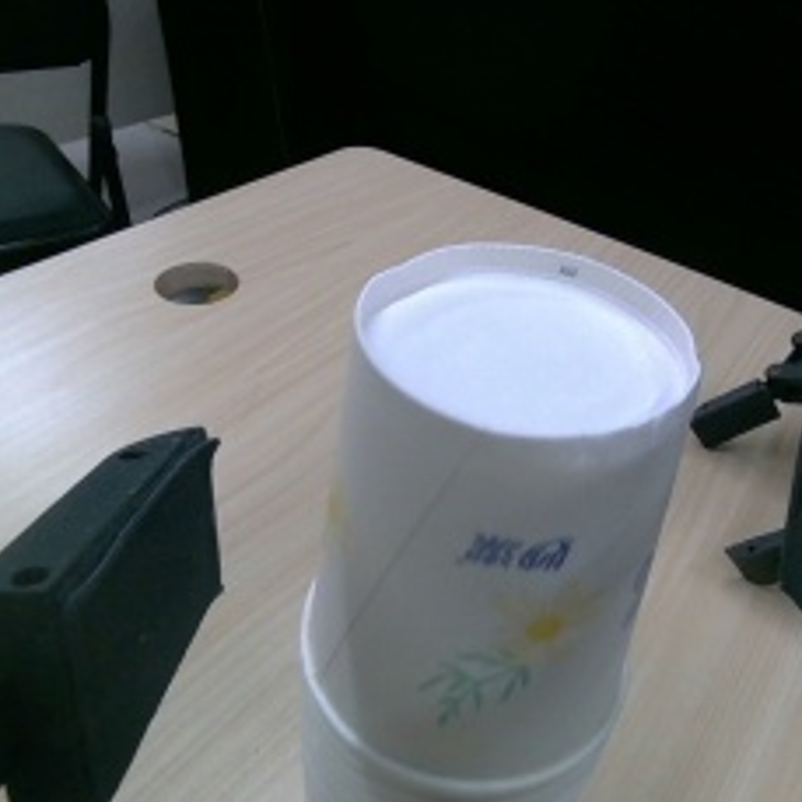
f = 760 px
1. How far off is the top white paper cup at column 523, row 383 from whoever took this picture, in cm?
11.4 centimetres
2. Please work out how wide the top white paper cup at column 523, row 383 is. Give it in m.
0.051 metres
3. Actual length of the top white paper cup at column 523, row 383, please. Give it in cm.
9.6 centimetres
